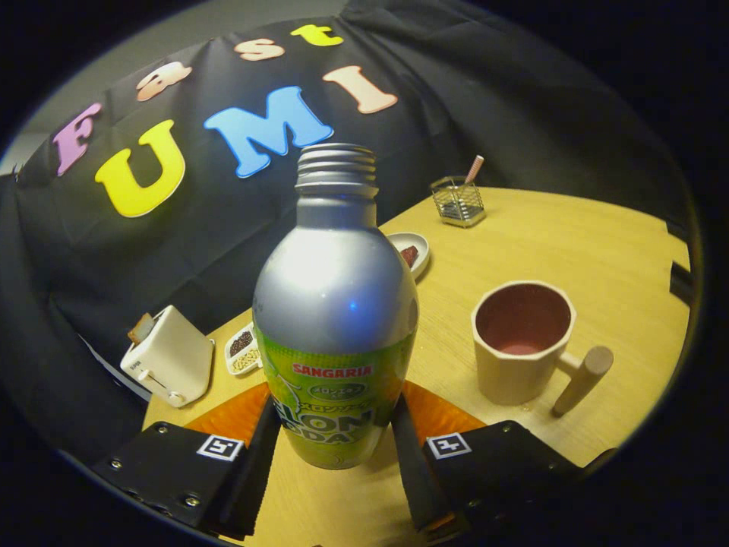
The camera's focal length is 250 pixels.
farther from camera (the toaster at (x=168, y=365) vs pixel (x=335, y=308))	the toaster at (x=168, y=365)
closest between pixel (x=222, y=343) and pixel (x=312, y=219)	pixel (x=312, y=219)
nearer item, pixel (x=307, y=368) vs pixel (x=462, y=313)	pixel (x=307, y=368)
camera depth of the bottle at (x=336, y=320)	7 centimetres
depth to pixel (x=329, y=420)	9 centimetres
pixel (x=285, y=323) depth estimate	7 centimetres
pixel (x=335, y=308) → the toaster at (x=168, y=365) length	45 centimetres
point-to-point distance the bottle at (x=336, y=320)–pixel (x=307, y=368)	2 centimetres
